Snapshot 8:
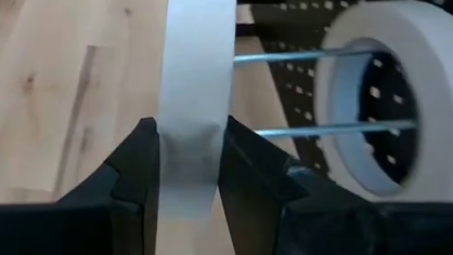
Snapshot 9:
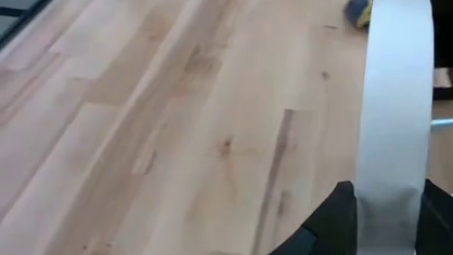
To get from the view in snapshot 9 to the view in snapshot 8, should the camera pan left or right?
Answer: right
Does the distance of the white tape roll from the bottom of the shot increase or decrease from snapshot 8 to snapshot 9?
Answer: decrease
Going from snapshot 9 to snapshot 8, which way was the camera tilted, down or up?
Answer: down
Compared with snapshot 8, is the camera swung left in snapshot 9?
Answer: yes
